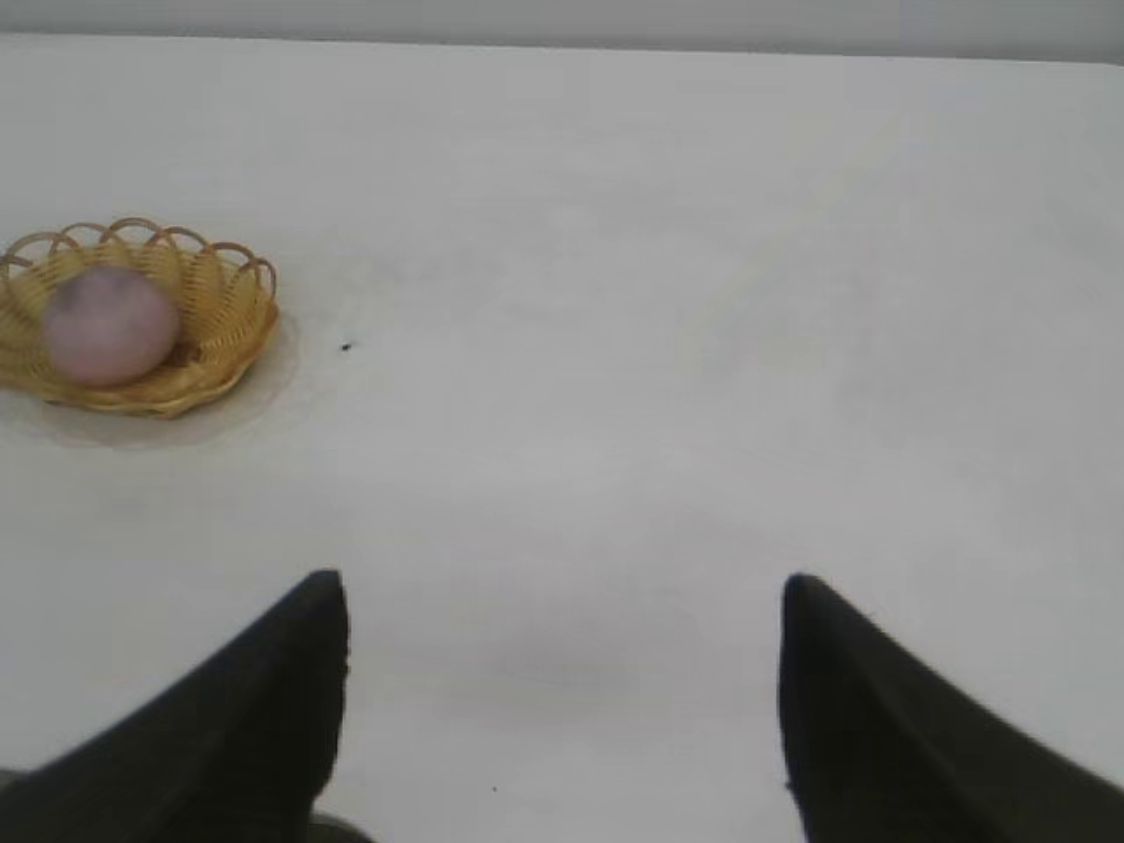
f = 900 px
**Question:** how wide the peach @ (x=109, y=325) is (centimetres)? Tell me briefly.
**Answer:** The peach @ (x=109, y=325) has a width of 5.6cm.

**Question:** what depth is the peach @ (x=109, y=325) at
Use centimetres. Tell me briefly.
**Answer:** Looking through the camera, the peach @ (x=109, y=325) is about 39.5cm away.

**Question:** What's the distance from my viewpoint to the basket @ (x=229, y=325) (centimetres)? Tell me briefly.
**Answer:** The camera is separated from the basket @ (x=229, y=325) by 42.9cm.

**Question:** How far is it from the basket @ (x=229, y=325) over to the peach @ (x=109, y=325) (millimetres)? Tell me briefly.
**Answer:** The distance of the basket @ (x=229, y=325) from the peach @ (x=109, y=325) is about 52mm.

